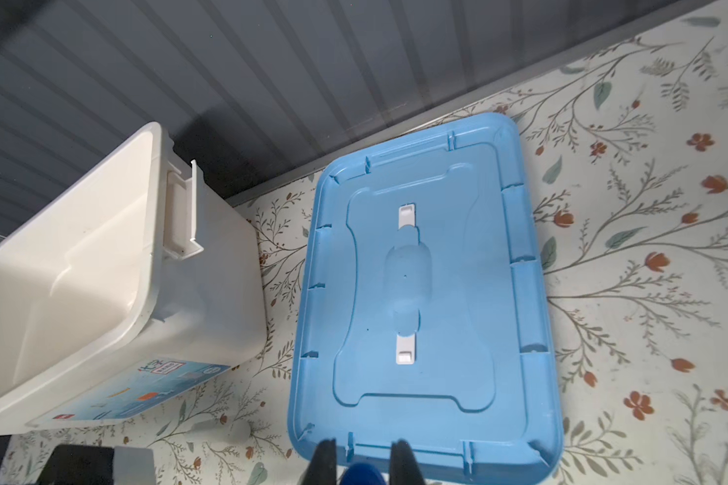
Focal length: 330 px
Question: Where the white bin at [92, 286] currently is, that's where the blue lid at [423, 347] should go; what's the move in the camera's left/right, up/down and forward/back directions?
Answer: left: 0.461 metres, up: 0.046 metres and forward: 0.182 metres

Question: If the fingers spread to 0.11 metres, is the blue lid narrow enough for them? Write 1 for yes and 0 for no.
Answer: 0

